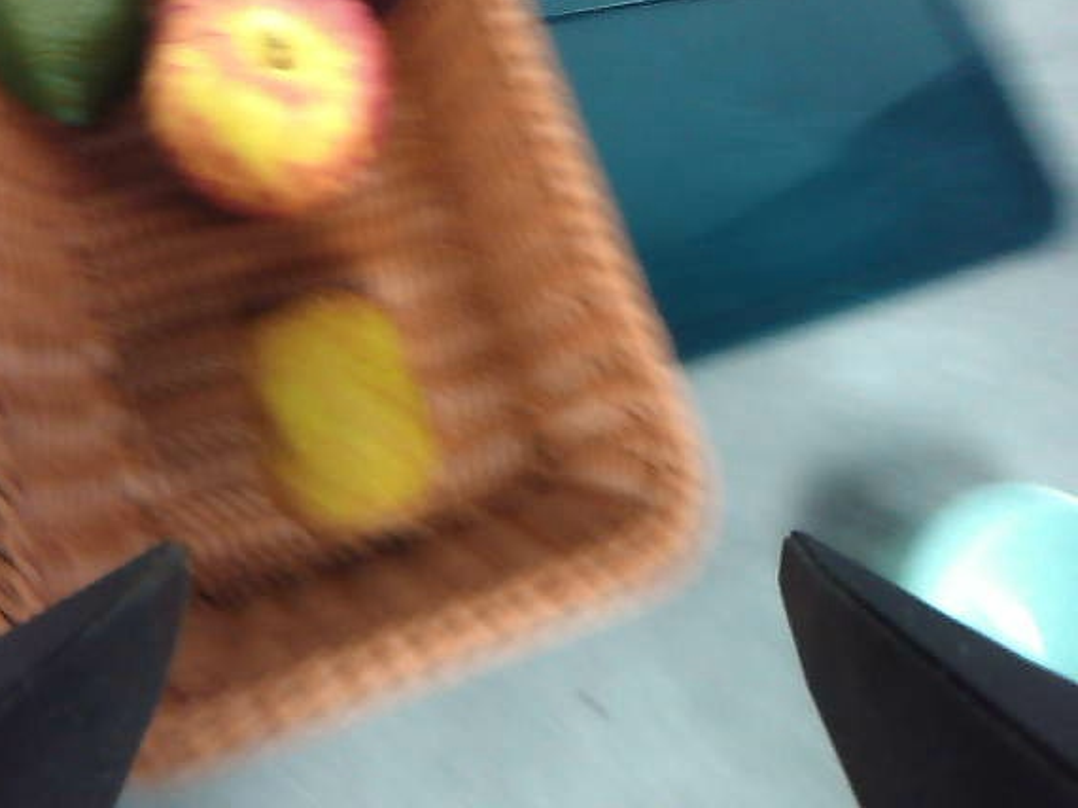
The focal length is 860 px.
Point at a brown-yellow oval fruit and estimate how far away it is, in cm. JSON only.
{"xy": [352, 447], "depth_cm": 24.3}
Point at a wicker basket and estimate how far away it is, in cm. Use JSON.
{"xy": [84, 296], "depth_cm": 27.8}
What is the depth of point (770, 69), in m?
0.39
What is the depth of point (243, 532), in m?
0.27
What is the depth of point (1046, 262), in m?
0.40
